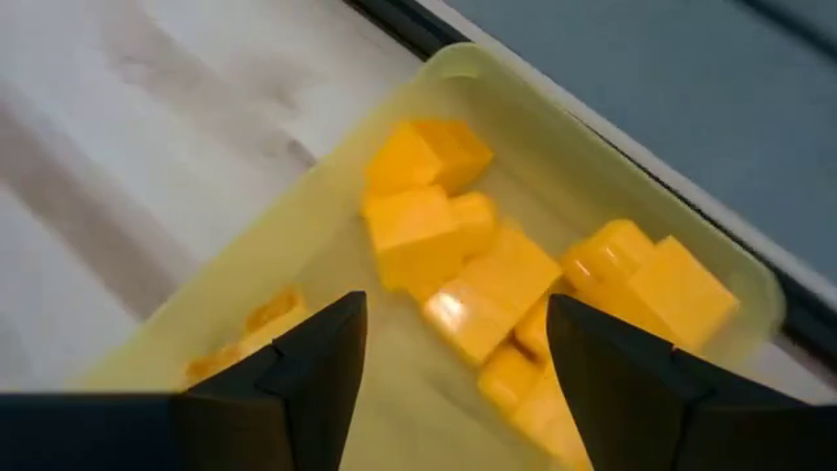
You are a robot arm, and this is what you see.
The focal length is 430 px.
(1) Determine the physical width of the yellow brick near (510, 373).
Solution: 2.2cm
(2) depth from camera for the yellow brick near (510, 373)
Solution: 20.0cm
